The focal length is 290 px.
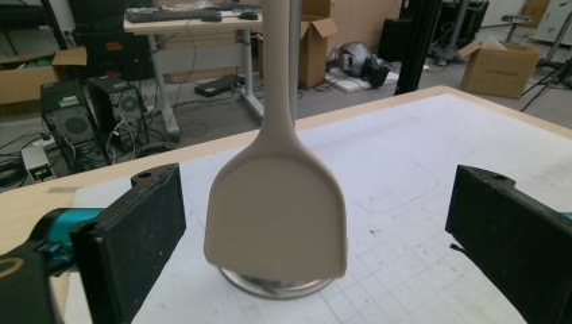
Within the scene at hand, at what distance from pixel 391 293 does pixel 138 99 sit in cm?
159.1

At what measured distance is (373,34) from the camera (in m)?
3.269

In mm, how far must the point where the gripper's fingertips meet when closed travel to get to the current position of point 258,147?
64

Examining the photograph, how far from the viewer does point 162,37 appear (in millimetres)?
1783

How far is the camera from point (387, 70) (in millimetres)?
2511

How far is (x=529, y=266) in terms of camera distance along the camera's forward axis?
0.213ft

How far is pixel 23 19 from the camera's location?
84.09 inches

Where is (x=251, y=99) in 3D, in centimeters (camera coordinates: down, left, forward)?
(-45.1, 24.9, 210.5)

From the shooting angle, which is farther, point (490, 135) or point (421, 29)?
point (421, 29)

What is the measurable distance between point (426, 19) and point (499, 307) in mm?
1485

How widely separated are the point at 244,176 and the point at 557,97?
136.18 inches

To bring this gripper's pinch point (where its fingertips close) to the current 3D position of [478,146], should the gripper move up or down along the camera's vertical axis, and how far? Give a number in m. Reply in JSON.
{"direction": "up", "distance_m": 0.035}

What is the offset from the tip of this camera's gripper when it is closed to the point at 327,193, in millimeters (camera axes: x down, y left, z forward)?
(12, -15, 63)

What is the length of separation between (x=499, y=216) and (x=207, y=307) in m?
0.255

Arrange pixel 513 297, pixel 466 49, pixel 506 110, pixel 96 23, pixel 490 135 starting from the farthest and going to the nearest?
pixel 466 49
pixel 96 23
pixel 506 110
pixel 490 135
pixel 513 297

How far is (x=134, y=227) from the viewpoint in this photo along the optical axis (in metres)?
0.062

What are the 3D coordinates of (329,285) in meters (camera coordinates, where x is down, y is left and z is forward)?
(0.120, -0.042, 0.284)

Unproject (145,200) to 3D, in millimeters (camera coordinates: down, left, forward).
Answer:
(9, 32, 67)

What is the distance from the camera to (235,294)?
0.898ft

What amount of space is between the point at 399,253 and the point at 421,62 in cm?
147.2

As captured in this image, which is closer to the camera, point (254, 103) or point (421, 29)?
point (421, 29)

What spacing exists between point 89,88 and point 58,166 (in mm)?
436

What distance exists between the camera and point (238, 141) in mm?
511

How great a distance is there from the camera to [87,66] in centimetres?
229.3

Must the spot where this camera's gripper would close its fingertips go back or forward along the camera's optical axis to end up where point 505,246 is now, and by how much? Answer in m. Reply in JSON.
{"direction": "back", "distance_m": 0.041}

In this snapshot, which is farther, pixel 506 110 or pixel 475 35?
pixel 475 35

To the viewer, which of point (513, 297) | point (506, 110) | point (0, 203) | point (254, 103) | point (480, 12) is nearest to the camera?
point (513, 297)
